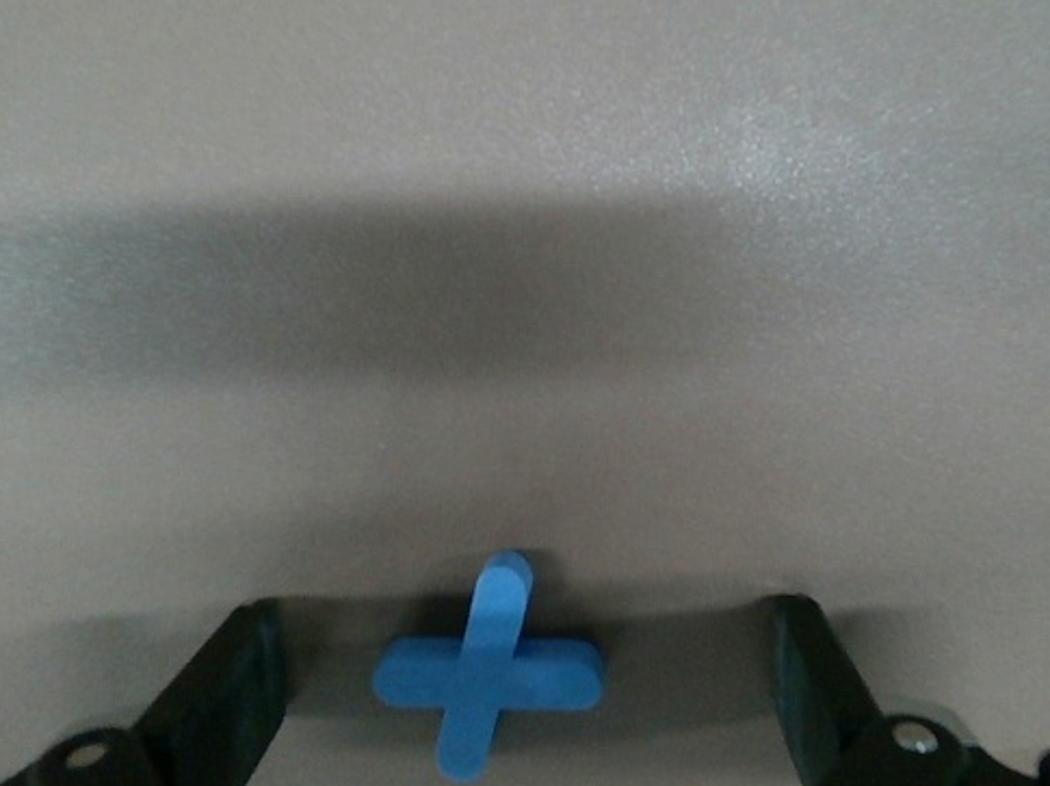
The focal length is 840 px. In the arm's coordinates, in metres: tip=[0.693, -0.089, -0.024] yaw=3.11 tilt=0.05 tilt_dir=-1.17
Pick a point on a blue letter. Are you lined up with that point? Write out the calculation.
Blue letter: pixel (486, 672)
Where the gripper would land: (529, 615)
Offset right in the picture ~ -0.004 m
Offset up in the picture ~ 0.003 m
Picture right, in the arm's axes = (cos(yaw), sin(yaw)) = (cos(3.11), sin(3.11)) = (-1.000, 0.032)
Picture up, in the arm's axes = (-sin(yaw), cos(yaw)) = (-0.032, -1.000)
Move = offset right * picture right + offset up * picture up = -0.004 * (-1.000, 0.032) + 0.003 * (-0.032, -1.000) = (0.004, -0.003) m
Target = tip + move = (0.693, -0.089) + (0.004, -0.003) = (0.697, -0.092) m
Length of the move = sqrt(0.004**2 + (-0.003)**2) = 0.005 m
Lined up (within 0.02 m)? 0.005 < 0.02, so yes
